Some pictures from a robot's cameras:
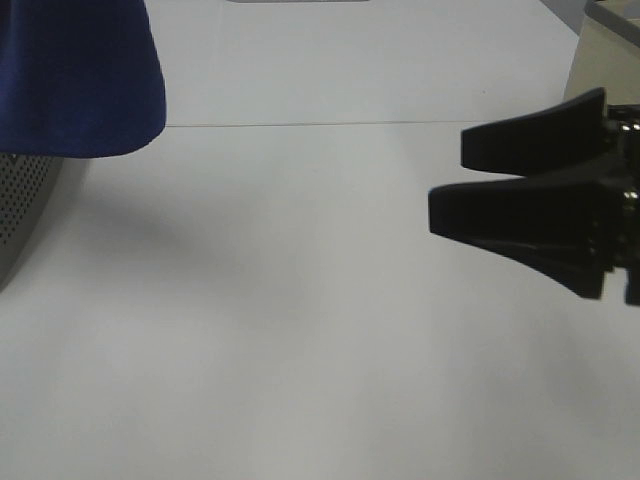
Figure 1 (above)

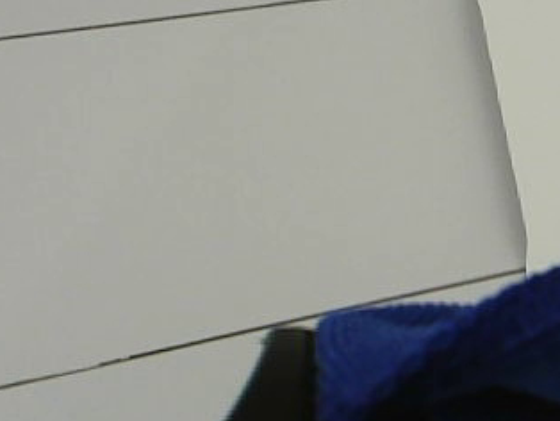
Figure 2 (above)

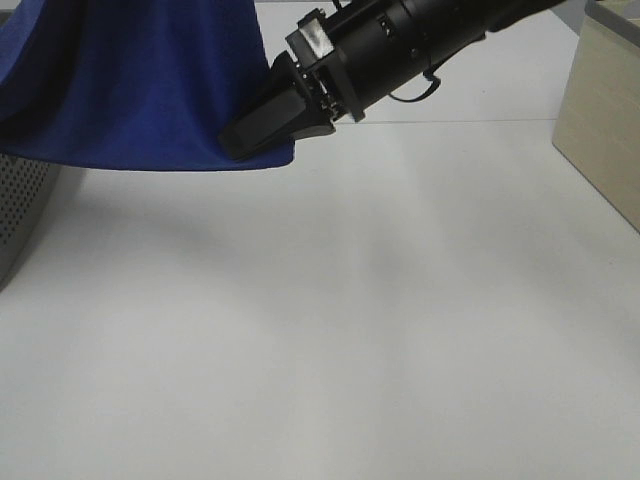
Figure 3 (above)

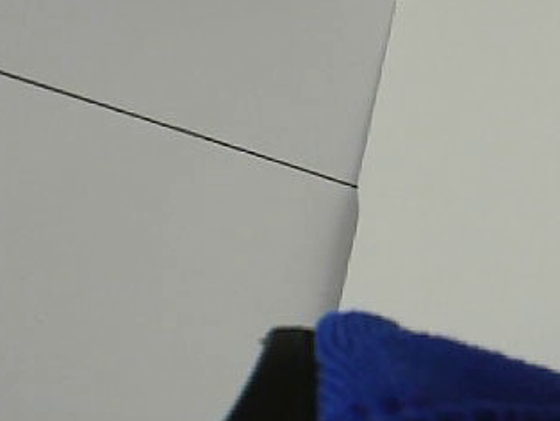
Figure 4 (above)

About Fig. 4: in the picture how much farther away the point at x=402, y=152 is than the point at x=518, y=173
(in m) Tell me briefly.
Looks like 0.217 metres.
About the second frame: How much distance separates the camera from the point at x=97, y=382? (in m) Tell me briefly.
Maybe 1.053 metres.
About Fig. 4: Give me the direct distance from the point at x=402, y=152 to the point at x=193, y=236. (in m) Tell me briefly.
0.286 metres or so.
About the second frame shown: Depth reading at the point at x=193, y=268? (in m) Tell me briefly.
The depth is 1.078 metres.
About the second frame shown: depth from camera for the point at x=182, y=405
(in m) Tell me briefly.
Maybe 1.069 metres.
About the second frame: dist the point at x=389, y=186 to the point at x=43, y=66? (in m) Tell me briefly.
It's about 0.448 metres.
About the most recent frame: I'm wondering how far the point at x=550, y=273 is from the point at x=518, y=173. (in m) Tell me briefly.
My estimate is 0.125 metres.
